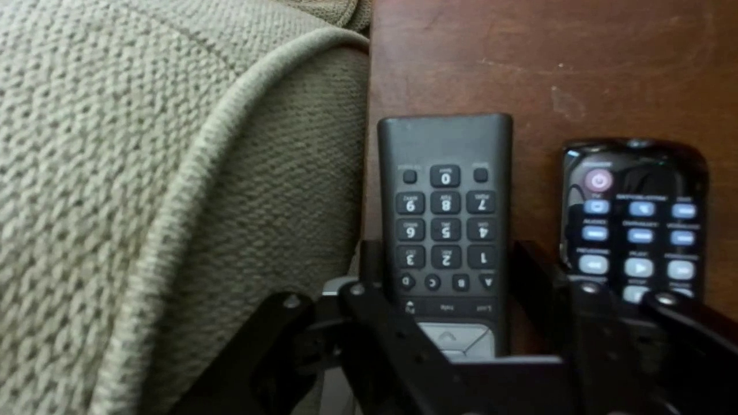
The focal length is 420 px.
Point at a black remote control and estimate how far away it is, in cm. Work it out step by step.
Pixel: (444, 153)
Opposite edges: (384, 241), (508, 236)
Size in the image = sqrt((508 - 384)^2 + (241 - 236)^2) = 124 px
True size ≈ 4.4 cm
Depth = focal length * true size / size in the image = 420 * 4.4 / 124 = 14.9 cm
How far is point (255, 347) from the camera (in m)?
0.10
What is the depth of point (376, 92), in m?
0.18
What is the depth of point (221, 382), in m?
0.09
